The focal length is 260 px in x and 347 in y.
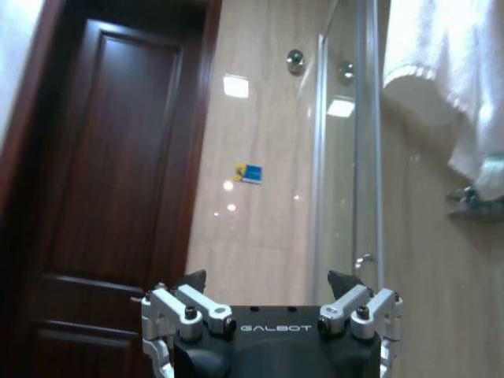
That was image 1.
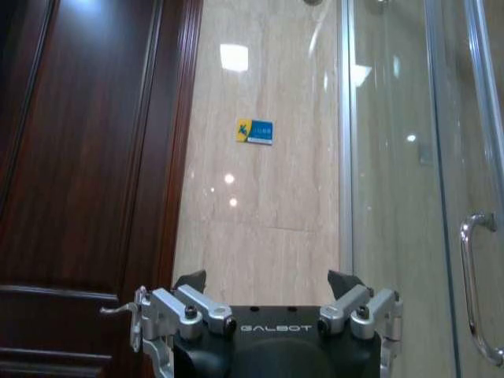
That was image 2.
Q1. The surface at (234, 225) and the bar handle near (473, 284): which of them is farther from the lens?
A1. The surface at (234, 225)

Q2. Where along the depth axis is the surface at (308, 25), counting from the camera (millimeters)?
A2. Around 970 millimetres

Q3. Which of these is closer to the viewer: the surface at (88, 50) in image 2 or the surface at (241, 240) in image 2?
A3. The surface at (241, 240) in image 2

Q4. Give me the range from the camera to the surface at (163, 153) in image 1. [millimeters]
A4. Around 1249 millimetres

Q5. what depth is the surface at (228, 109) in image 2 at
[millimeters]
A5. Around 869 millimetres

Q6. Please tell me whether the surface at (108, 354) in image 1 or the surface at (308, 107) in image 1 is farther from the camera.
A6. The surface at (308, 107) in image 1

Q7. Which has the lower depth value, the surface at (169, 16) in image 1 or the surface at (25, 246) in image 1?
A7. The surface at (25, 246) in image 1

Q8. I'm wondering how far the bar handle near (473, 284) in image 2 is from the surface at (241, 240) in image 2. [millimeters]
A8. Around 540 millimetres

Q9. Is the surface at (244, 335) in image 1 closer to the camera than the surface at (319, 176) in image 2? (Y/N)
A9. Y

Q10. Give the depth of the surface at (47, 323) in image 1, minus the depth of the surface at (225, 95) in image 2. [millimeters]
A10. 160 millimetres

